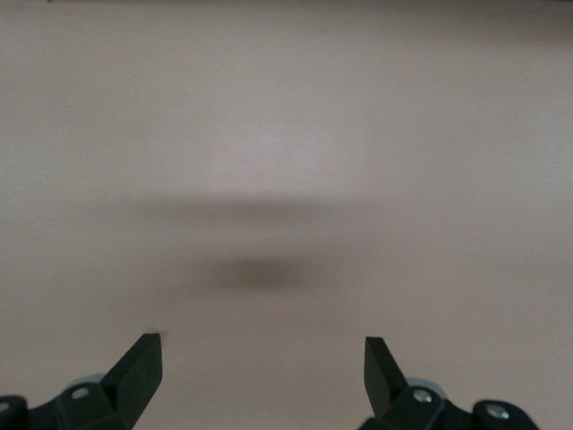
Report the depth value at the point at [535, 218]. 47.1 centimetres
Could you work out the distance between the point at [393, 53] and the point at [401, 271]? 28.5 centimetres
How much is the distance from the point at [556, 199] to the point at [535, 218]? 3.8 centimetres
